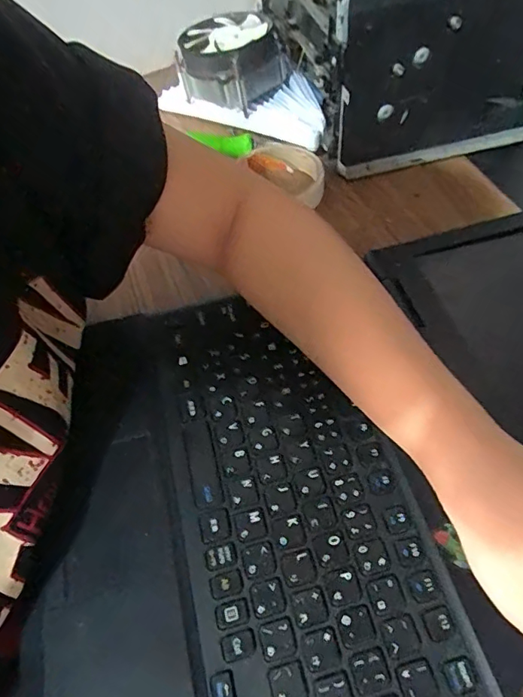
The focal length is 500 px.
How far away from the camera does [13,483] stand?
24.8cm

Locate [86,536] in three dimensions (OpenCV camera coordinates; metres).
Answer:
(-0.096, 0.104, 0.271)

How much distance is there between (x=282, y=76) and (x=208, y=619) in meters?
0.512

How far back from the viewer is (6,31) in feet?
0.783

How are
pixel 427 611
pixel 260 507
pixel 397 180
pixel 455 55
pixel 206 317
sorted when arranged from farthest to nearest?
1. pixel 397 180
2. pixel 455 55
3. pixel 206 317
4. pixel 260 507
5. pixel 427 611

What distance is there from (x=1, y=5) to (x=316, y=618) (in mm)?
323

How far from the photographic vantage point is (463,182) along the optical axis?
1.520 feet

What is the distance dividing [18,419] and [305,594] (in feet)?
0.552

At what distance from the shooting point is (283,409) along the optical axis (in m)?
0.309

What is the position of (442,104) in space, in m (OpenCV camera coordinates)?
(0.160, -0.214, 0.442)

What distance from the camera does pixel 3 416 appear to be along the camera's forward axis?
24.4 cm

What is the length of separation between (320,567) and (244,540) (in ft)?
0.139

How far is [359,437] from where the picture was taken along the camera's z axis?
29.4cm

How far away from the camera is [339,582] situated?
0.809 feet

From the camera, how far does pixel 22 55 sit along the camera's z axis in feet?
0.799

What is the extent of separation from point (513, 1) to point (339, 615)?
0.454m

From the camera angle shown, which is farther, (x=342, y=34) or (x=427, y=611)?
(x=342, y=34)

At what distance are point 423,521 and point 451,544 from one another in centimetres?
1.8

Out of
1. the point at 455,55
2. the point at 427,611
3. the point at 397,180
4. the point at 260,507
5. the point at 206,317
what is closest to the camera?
the point at 427,611

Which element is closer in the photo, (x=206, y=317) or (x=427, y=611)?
(x=427, y=611)

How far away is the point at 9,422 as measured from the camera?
24.7 cm

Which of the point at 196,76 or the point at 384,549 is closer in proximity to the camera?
the point at 384,549

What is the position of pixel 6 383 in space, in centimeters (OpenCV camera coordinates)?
(-12.2, 1.7, 24.1)
